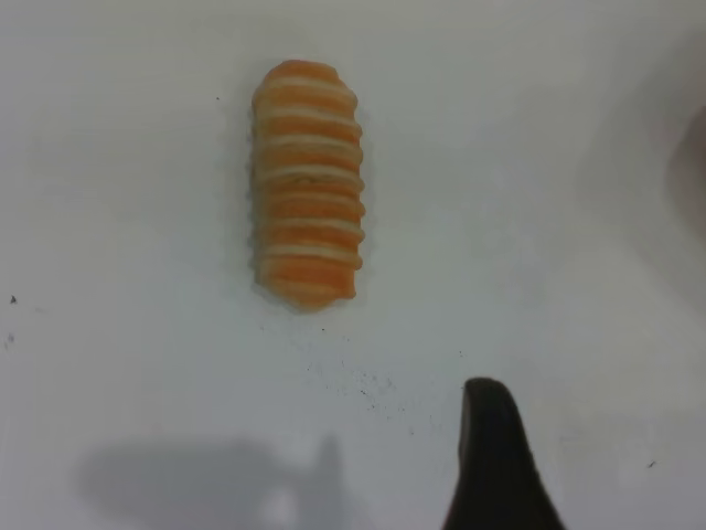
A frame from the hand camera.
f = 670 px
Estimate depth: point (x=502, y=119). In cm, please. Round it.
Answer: 45 cm
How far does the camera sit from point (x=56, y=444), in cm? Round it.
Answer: 35 cm
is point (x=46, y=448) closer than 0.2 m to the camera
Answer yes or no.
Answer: no
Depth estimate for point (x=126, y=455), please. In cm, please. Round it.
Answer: 35 cm
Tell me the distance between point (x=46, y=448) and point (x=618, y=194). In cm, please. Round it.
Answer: 37 cm
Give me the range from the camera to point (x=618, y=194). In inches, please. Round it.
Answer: 18 in
